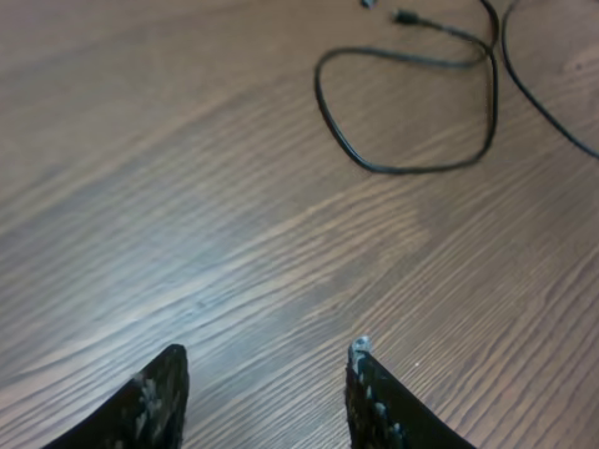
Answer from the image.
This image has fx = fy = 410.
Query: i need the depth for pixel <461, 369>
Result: Along the camera's viewing axis, pixel <461, 369> is 311mm out.
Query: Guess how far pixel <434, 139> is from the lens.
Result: The estimated depth of pixel <434, 139> from the camera is 387mm.
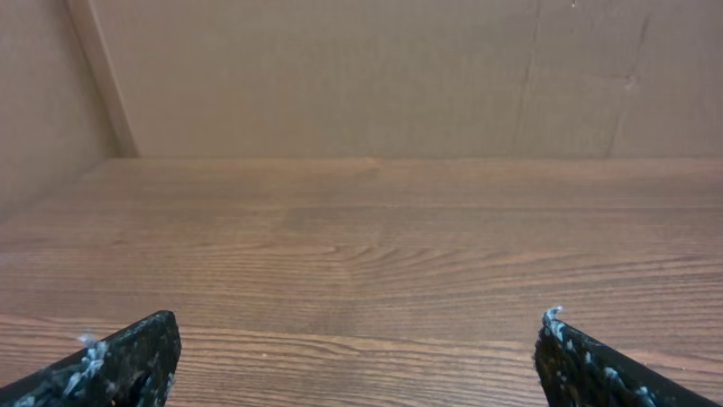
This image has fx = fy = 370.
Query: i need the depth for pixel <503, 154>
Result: Along the camera's viewing axis, pixel <503, 154> is 603mm out.
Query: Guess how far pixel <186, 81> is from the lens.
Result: The estimated depth of pixel <186, 81> from the camera is 609mm.
